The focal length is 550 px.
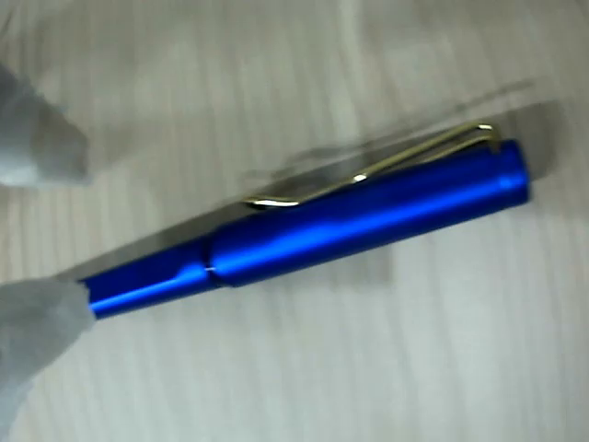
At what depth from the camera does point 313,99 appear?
0.107 m

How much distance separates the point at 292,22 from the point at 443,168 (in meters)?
0.046

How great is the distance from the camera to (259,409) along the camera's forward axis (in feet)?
0.402

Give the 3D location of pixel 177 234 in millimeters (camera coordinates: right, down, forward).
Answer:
(-32, 0, 118)

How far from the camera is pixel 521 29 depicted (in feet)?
0.329

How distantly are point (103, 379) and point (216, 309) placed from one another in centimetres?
4.4

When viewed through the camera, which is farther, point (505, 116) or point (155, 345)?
point (155, 345)

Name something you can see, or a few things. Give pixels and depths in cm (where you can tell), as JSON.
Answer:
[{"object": "silver wire clip", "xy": [376, 166]}, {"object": "blue pen", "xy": [314, 235], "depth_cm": 10.5}]

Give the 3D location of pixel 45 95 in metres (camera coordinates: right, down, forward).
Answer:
(-0.083, -0.042, 0.140)

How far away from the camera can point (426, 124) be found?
0.108m

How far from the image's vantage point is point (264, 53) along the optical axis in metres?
0.111

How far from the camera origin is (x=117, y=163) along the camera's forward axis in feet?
0.412

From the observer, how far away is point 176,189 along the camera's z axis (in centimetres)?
11.8

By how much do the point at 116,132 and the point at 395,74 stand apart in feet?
0.229

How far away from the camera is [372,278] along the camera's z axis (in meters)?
0.114

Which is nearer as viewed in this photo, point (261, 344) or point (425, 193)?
point (425, 193)

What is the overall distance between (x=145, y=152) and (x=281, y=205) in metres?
0.038
